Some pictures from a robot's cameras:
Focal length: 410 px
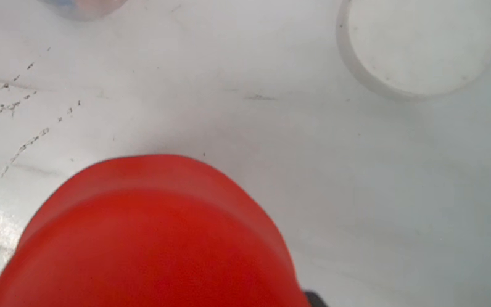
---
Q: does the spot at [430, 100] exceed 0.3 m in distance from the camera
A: no
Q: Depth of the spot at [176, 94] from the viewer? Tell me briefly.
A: Somewhere near 0.179 m.
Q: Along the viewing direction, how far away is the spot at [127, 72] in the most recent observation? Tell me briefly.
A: Estimated at 0.177 m.
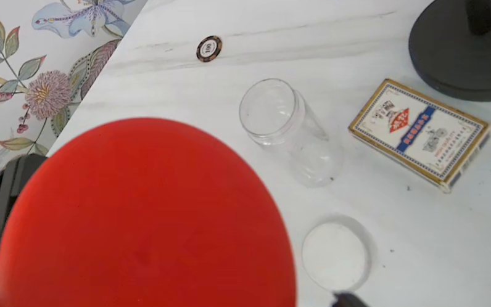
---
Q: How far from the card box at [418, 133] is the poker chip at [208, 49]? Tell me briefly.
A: That's roughly 0.292 m.
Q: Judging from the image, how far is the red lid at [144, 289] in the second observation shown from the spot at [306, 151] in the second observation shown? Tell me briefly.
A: ~0.321 m
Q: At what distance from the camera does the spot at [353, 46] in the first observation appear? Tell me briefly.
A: Roughly 0.174 m.
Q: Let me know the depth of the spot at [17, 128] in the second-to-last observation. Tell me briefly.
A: About 0.173 m.
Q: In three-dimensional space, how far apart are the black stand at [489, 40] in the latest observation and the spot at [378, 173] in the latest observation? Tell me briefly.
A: They're about 0.141 m apart.
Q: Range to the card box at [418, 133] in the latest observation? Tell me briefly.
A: I'd say 0.408 m.
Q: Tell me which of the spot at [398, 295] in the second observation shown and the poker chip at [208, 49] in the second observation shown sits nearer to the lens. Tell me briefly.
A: It looks like the spot at [398, 295] in the second observation shown is nearer.
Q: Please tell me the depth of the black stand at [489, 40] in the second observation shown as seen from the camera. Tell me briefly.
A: 0.410 m or so.
